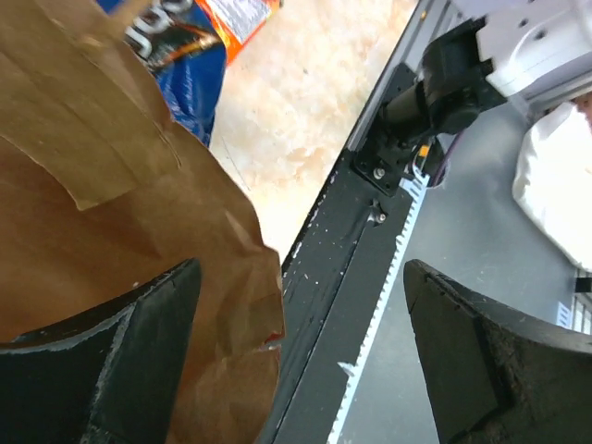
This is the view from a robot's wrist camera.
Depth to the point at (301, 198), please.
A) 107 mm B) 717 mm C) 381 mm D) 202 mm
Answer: C
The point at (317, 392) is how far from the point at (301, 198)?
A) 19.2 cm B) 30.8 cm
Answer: A
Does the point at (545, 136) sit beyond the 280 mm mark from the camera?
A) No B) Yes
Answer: B
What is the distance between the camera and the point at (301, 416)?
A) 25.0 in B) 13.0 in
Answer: B
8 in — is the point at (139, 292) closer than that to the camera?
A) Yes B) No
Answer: A
